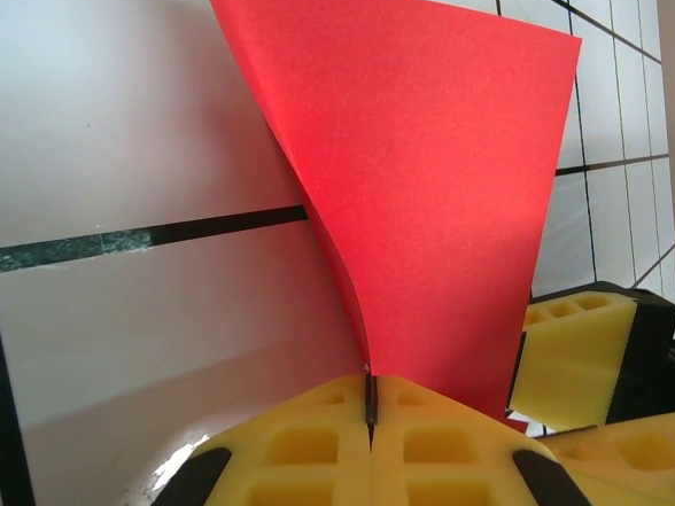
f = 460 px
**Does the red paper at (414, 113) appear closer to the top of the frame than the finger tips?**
yes

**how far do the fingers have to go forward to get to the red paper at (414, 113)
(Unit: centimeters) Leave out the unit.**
4.7

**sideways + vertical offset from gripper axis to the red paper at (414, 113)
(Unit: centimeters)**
right by 1.1; up by 4.9

